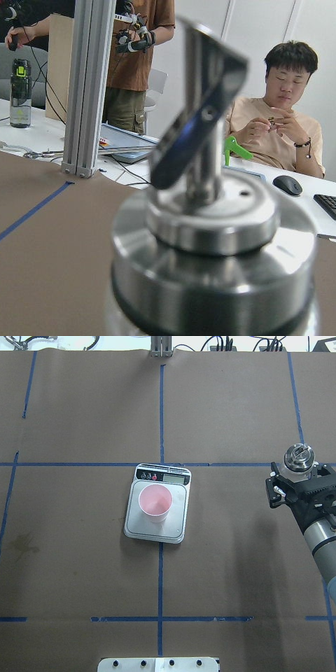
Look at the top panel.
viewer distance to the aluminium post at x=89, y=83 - 58.7 centimetres
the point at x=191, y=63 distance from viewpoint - 13.6 centimetres
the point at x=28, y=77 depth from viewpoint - 111.0 centimetres
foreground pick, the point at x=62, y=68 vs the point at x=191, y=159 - the point at x=191, y=159
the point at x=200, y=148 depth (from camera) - 14.4 centimetres
